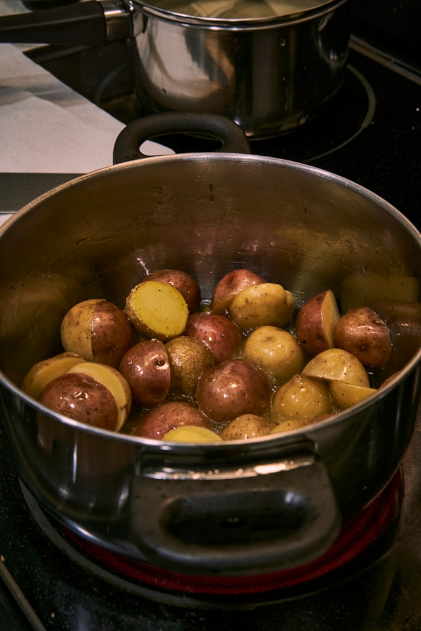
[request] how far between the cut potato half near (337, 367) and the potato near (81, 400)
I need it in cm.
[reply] Around 16.5 centimetres.
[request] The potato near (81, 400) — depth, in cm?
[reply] Around 56.6 centimetres.
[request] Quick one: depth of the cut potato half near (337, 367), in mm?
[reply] Around 624 millimetres.
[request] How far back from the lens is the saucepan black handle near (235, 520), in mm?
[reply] Around 480 millimetres.
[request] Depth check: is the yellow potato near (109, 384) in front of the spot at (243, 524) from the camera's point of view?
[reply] No.
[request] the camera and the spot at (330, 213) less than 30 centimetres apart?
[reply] No.
